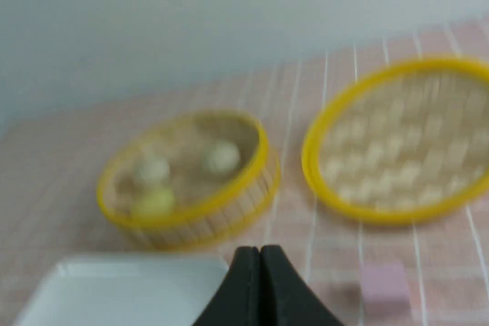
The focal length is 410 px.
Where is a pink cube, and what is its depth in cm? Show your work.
Position in the image: (383, 277)
Edge pixels: (361, 290), (408, 287)
Size in the image = √((408 − 361)² + (290 − 287)²) = 47 px
True size ≈ 3.4 cm
Distance from the camera = focal length × true size / size in the image = 410 × 3.4 / 47 = 29.7 cm
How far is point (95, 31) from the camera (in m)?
0.757
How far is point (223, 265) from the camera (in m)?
0.398
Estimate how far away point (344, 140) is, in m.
0.490
